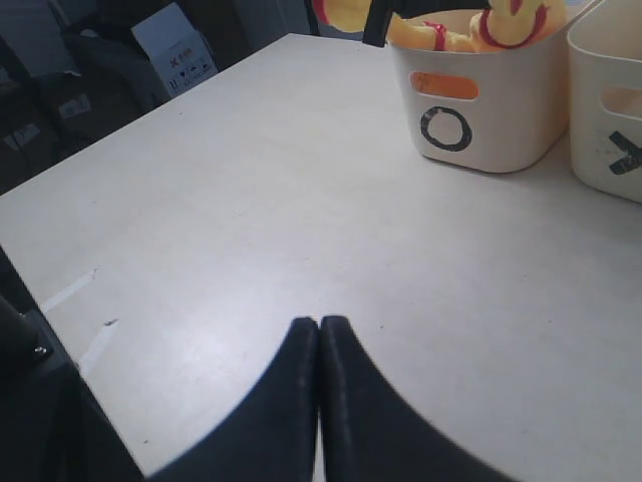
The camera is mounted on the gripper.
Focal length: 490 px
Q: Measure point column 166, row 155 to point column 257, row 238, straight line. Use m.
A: approx. 0.329 meters
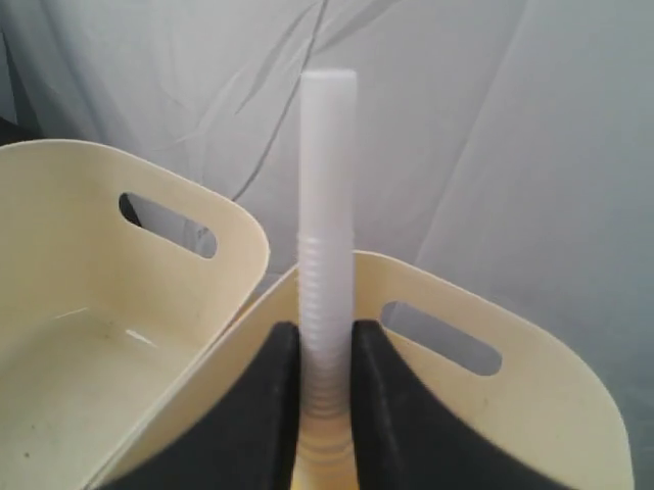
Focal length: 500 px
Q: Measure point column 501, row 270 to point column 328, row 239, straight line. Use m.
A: approx. 0.364 meters
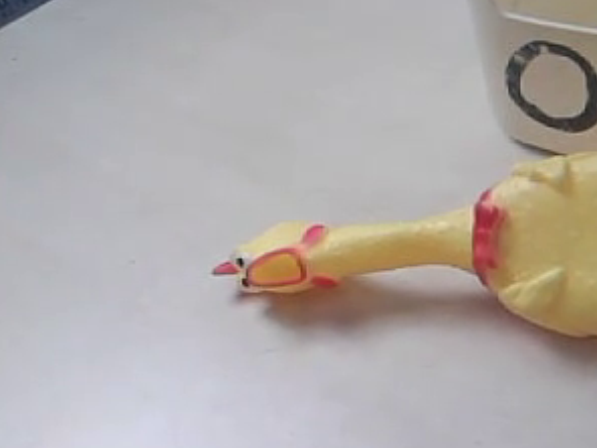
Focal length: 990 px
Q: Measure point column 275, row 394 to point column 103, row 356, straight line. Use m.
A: approx. 0.115 meters
